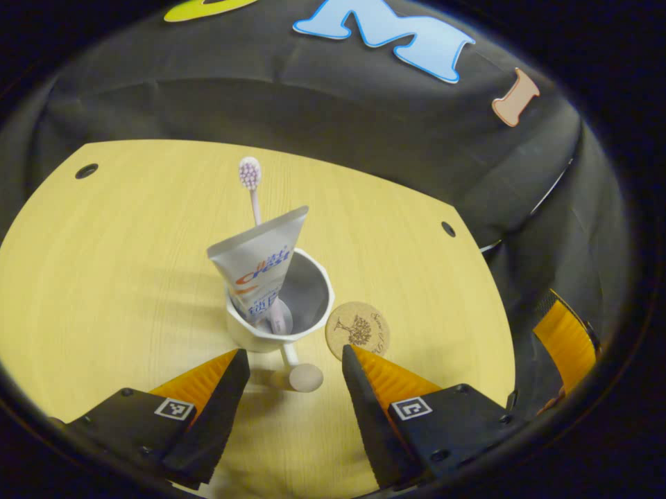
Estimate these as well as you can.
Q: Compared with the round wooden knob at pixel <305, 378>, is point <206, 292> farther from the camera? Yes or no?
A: yes
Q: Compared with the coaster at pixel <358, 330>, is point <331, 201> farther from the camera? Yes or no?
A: yes
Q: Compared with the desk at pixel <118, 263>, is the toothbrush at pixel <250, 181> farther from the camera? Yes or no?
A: no
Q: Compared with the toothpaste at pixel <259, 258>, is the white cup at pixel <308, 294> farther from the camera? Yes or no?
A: yes
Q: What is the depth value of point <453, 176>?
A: about 55.0 centimeters
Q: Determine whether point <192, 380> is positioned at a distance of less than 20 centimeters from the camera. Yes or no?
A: yes
